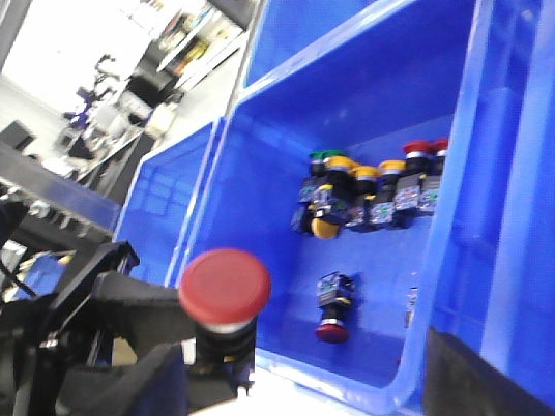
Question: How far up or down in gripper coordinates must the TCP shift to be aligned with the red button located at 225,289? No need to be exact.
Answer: The up/down move of the end effector in its own frame that lines it up with the red button located at 225,289 is 2 centimeters down.

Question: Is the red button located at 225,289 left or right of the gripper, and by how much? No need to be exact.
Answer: 3 centimeters to the left to line up with the red button located at 225,289.

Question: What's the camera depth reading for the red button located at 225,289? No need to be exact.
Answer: That's 21 centimeters.

